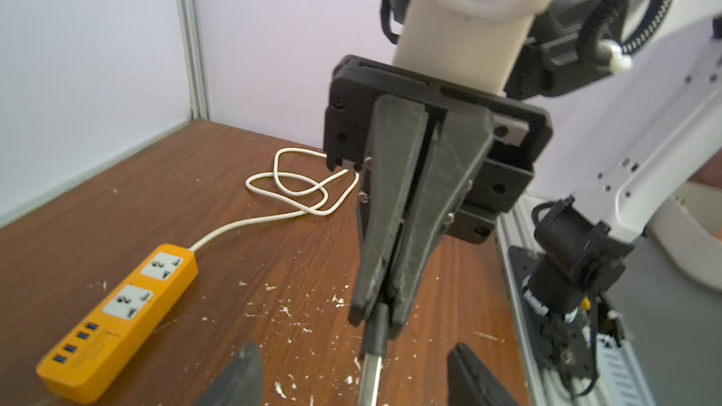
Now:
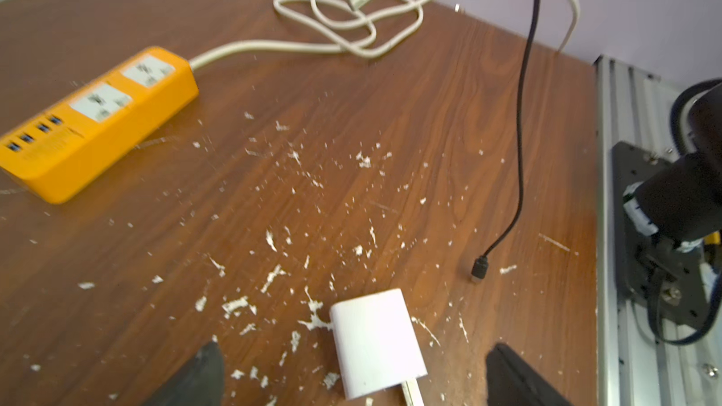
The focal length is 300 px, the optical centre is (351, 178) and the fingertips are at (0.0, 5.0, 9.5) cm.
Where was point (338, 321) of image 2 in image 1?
out of view
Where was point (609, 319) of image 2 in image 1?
[536, 388]
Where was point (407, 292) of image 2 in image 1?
out of view
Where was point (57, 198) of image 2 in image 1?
[92, 397]
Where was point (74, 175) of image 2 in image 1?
[109, 372]
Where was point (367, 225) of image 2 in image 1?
[352, 356]
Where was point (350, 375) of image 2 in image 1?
out of view
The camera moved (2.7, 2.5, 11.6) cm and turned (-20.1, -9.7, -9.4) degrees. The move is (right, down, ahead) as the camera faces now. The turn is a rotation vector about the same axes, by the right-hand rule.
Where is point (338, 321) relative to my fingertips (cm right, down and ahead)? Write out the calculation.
Match in image 1: out of view, so can't triangulate
Depth by eye ≈ 19.2 cm
Right of the camera ≈ -0.8 cm
Down from the camera ≈ 8.5 cm
From the fingertips = (right, down, depth) - fingertips = (-0.8, 8.5, 19.2) - (0.0, 5.0, 9.5) = (-0.8, 3.5, 9.7) cm
If I closed now, would that point be between the fingertips? no
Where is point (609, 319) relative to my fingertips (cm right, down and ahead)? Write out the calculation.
Match in image 1: (536, 388)
Lens distortion: small, but non-square pixels can throw off triangulation
Depth by eye ≈ 24.8 cm
Right of the camera ≈ 21.4 cm
Down from the camera ≈ 10.9 cm
From the fingertips = (right, down, depth) - fingertips = (21.4, 10.9, 24.8) - (0.0, 5.0, 9.5) = (21.4, 5.9, 15.3) cm
If I closed now, would that point be between the fingertips? no
